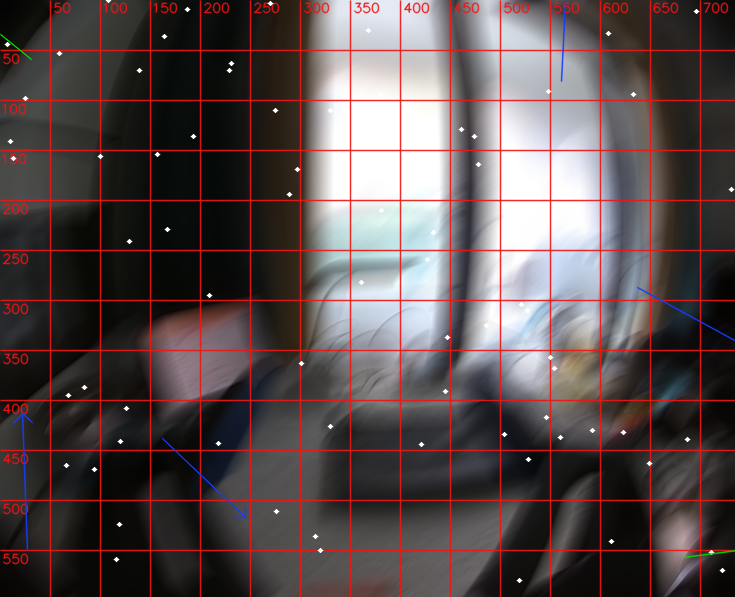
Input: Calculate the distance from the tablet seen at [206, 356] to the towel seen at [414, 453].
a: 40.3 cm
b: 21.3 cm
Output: a
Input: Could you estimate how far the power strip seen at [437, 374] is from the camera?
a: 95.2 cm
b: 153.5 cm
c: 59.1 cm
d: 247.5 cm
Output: c
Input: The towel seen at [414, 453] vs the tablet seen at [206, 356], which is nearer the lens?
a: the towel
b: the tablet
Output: a
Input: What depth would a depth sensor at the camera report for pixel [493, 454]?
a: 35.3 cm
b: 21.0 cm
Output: a
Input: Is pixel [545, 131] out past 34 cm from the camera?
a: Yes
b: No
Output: a
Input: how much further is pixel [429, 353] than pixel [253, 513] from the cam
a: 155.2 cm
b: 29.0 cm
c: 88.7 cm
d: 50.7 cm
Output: d
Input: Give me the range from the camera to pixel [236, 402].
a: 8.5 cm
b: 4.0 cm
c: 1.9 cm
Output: a
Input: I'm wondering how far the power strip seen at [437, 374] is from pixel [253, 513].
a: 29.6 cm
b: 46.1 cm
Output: b
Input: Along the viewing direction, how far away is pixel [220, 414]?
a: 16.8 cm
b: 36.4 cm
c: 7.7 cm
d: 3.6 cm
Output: c
